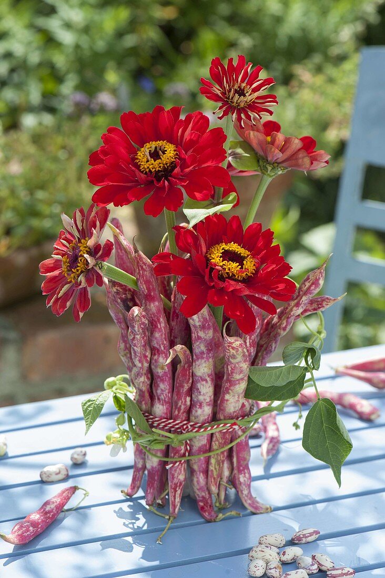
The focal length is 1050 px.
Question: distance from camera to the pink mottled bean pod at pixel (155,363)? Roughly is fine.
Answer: around 71 cm

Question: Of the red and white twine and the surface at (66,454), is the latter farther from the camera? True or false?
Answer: true

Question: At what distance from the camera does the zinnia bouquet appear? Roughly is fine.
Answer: around 64 cm

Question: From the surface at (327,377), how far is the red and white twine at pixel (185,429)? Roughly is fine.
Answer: around 26 cm

